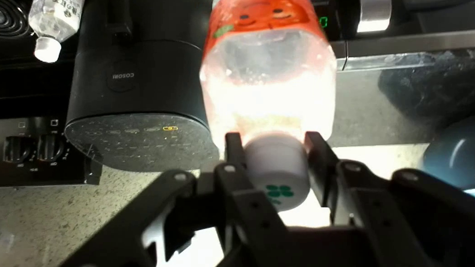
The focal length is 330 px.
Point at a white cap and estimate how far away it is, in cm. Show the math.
Location: (47, 46)
Opposite edges: (44, 61), (50, 37)
Apparent size = √((50 − 44)² + (61 − 37)²) = 25 px
Physical size ≈ 3.5 cm
Distance from the camera = focal length × physical size / apparent size = 330 × 3.5 / 25 = 46.2 cm
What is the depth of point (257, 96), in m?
0.167
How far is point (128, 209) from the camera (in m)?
0.102
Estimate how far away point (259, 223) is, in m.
0.089
